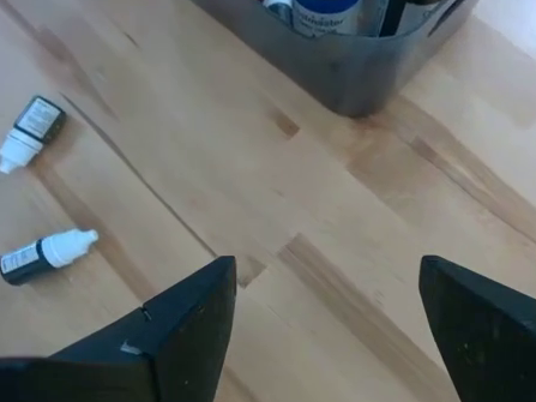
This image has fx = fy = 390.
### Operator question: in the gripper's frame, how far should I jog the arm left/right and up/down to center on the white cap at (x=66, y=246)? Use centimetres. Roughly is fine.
Left: 13 cm and down: 3 cm.

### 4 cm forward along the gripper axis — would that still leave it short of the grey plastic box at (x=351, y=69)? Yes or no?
Yes.

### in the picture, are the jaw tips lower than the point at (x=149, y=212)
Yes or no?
Yes.

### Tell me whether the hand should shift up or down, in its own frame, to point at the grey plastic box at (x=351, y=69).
Up.

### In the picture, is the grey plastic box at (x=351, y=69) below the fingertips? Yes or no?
No.

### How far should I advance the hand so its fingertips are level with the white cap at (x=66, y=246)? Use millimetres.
89 mm.

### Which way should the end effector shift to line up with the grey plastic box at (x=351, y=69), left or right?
Right.

